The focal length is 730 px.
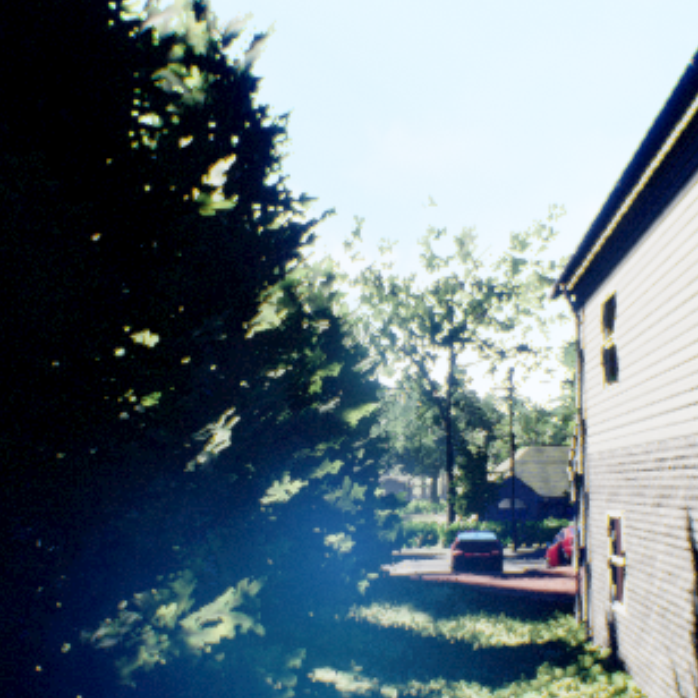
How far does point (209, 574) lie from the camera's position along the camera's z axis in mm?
10693

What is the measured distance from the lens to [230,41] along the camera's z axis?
13.4 m

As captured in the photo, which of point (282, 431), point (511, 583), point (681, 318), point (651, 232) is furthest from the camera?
point (511, 583)

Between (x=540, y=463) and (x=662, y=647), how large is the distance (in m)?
55.2

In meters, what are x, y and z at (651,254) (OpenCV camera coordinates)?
(3.92, -1.15, 9.47)

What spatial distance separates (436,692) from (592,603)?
3426mm

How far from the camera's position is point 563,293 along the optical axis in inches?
546

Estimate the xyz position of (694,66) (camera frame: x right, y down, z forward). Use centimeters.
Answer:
(317, -251, 691)

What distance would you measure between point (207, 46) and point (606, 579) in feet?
36.1

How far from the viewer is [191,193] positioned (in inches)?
254

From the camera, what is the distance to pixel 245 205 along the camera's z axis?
460 inches

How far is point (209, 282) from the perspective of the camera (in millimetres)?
11315

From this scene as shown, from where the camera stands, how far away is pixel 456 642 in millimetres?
14166

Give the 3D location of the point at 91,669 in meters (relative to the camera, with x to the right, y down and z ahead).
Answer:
(-2.45, 3.08, 6.65)

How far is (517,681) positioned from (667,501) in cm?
410

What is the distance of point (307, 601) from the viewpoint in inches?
434

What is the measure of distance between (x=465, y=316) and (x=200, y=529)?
41215mm

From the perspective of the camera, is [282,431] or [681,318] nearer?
[681,318]

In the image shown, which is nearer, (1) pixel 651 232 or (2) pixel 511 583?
(1) pixel 651 232

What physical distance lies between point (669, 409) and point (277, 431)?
6194 millimetres

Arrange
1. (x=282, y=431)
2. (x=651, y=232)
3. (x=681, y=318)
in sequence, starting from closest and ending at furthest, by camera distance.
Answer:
(x=681, y=318)
(x=651, y=232)
(x=282, y=431)

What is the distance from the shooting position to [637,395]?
9.96 meters
